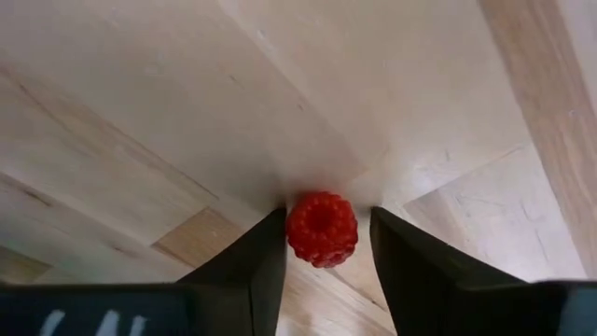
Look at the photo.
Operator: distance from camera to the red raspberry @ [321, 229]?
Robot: 9.8 cm
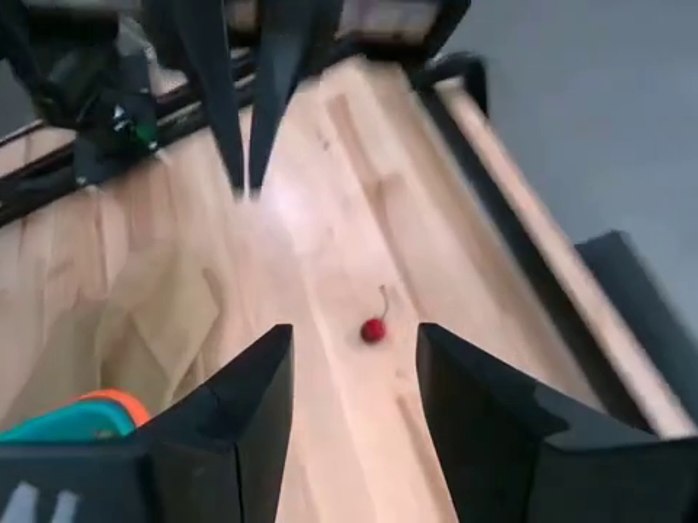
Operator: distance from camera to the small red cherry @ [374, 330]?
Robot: 41.7 cm
